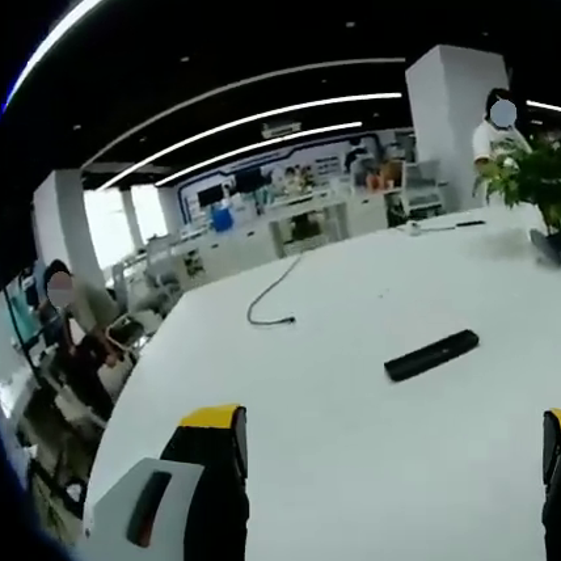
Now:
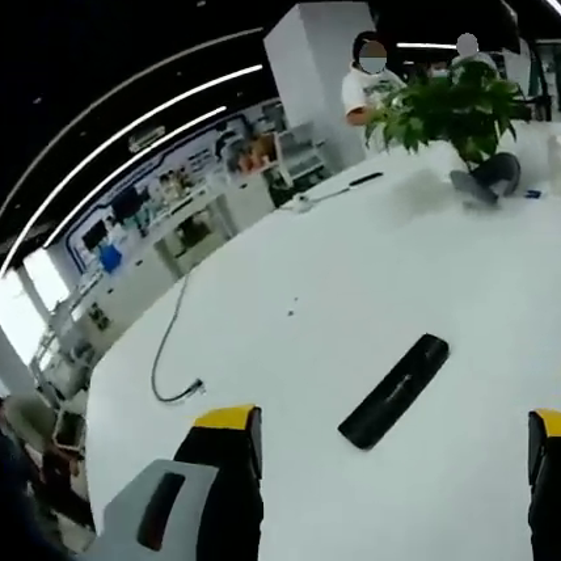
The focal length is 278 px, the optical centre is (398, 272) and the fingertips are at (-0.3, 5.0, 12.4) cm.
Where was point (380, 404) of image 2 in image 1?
[419, 360]
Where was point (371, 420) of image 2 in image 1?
[409, 367]
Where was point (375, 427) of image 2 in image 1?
[410, 371]
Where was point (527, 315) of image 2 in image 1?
[546, 339]
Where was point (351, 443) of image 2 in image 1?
[390, 375]
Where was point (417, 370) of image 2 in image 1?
[452, 348]
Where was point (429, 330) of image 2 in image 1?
[469, 329]
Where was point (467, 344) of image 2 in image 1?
[496, 343]
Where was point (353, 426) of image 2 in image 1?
[394, 367]
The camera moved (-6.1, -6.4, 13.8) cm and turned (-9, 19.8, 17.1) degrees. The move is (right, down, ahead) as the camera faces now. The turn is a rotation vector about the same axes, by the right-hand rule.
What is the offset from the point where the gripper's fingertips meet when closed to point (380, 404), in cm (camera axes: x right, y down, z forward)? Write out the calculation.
Match in image 1: (419, 360)
Lens distortion: too large to triangulate
Depth by eye ≈ 26.1 cm
Right of the camera ≈ -1.8 cm
Down from the camera ≈ 13.5 cm
Offset = (right, down, depth) - fingertips = (-1.8, 13.5, 26.1) - (-0.3, 5.0, 12.4) = (-1.5, 8.5, 13.7) cm
Between the fingers? no
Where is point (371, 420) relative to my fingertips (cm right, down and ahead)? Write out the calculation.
Match in image 1: (409, 367)
Lens distortion: too large to triangulate
Depth by eye ≈ 24.9 cm
Right of the camera ≈ -2.7 cm
Down from the camera ≈ 14.8 cm
Offset = (right, down, depth) - fingertips = (-2.7, 14.8, 24.9) - (-0.3, 5.0, 12.4) = (-2.4, 9.8, 12.5) cm
Between the fingers? no
